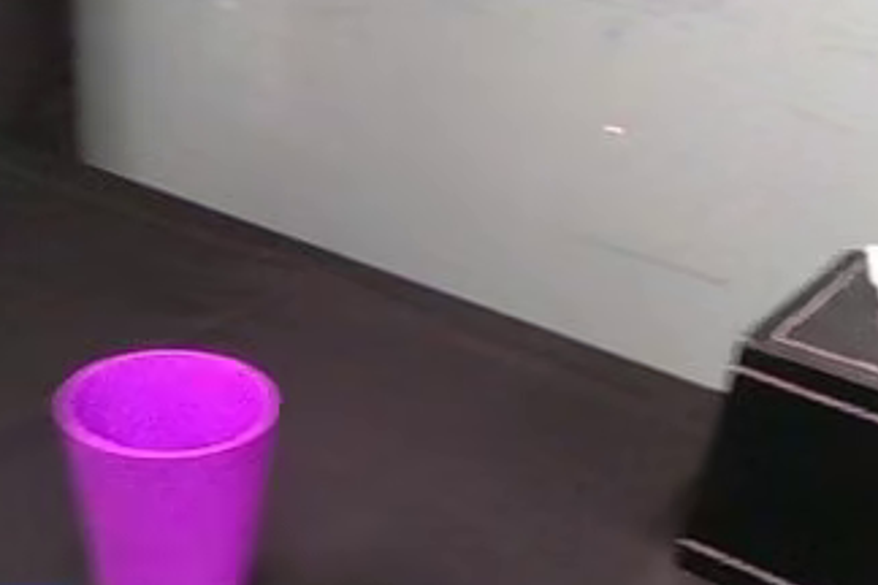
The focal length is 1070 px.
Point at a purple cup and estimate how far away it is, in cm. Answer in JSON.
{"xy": [169, 429], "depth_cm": 35.5}
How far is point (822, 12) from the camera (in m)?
0.667
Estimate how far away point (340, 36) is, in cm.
91.5
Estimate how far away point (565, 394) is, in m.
0.509
